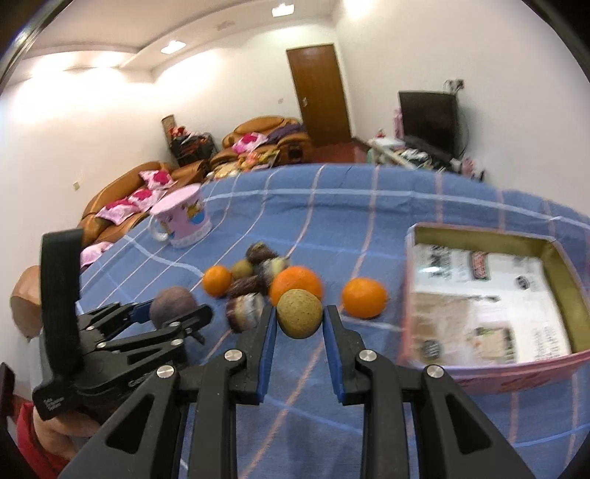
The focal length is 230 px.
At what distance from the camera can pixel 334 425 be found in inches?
4.78

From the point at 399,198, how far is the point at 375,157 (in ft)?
7.112

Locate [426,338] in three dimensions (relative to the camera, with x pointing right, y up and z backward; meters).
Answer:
(0.107, -0.070, -0.157)

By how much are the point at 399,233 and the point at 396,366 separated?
218mm

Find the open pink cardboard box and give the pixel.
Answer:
[492, 313]

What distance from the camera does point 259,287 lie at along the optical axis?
8.71 inches

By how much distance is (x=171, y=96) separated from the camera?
3.126 meters

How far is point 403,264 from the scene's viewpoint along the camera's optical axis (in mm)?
231

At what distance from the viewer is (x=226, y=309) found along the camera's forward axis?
0.626 ft

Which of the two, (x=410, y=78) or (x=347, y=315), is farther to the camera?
(x=410, y=78)

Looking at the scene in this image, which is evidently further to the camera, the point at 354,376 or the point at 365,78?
the point at 365,78

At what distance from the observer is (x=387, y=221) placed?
270mm

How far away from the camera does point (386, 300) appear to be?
181 millimetres

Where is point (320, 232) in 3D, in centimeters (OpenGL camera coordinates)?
(3.1, 2.8, -30.3)

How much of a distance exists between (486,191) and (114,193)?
312.2 cm

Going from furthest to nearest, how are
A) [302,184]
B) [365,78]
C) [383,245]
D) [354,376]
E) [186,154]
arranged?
[186,154], [365,78], [302,184], [383,245], [354,376]

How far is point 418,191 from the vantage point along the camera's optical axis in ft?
0.833

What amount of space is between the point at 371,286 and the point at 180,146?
4.303 metres
